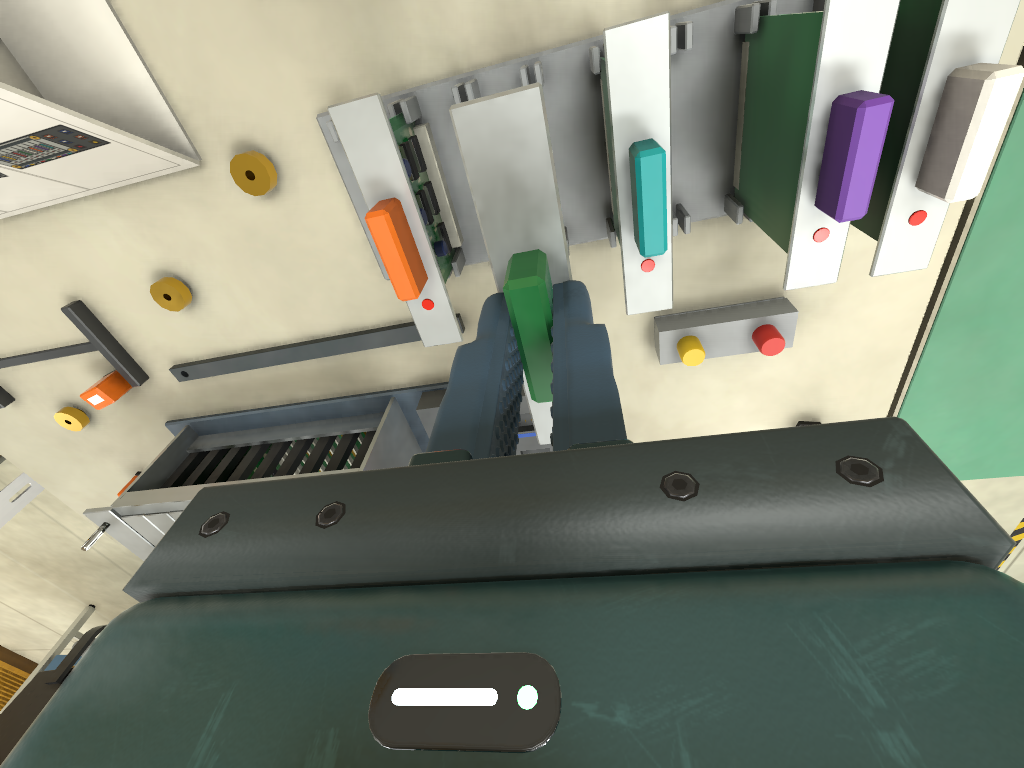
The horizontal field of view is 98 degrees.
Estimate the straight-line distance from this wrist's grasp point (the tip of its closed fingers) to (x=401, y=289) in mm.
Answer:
99

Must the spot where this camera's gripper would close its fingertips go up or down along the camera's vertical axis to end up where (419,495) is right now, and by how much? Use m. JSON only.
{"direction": "down", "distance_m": 0.040}

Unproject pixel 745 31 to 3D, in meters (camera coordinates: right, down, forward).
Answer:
(0.123, -0.186, 0.237)

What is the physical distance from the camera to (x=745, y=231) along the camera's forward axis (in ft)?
1.065

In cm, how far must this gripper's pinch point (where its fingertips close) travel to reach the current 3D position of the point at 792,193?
16.2

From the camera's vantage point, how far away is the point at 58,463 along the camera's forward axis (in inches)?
21.96

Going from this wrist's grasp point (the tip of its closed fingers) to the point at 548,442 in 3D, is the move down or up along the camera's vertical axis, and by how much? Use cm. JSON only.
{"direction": "down", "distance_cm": 4.9}

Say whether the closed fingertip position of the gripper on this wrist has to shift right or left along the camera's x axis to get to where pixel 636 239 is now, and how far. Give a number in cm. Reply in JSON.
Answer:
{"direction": "right", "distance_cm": 5.0}

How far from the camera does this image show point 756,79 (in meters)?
0.243

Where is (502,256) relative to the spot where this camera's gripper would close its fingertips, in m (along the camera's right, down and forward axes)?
(-0.012, -0.017, -0.009)

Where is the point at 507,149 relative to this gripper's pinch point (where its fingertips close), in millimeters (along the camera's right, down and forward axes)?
(-10, -40, -28)

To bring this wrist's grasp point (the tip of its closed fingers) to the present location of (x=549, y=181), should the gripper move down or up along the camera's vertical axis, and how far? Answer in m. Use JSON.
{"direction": "up", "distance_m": 0.034}

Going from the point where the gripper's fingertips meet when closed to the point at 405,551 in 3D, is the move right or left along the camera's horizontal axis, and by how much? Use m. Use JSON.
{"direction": "left", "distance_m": 0.023}

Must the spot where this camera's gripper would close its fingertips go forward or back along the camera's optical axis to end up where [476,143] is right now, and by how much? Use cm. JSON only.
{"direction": "back", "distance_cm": 2.8}

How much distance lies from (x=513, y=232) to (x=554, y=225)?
1.3 cm

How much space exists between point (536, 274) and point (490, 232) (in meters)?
0.025

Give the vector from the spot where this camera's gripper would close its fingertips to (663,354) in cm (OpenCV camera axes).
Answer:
(11.4, 0.0, 21.3)

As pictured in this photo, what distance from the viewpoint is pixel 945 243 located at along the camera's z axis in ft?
1.049

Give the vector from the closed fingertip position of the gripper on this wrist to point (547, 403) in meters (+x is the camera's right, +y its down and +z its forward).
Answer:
(0.005, 0.031, 0.027)

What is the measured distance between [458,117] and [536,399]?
0.084 metres
